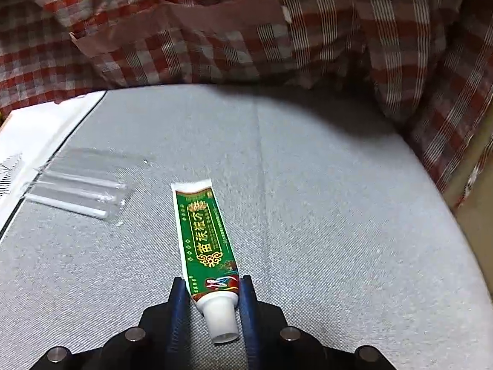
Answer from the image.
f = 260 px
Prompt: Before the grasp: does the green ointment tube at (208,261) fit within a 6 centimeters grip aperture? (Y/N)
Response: Y

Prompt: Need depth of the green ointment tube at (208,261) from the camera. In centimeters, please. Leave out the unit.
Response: 13.8

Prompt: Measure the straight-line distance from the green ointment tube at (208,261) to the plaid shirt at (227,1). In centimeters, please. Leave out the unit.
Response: 24.0

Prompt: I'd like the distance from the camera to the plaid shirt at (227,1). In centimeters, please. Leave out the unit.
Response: 18.7

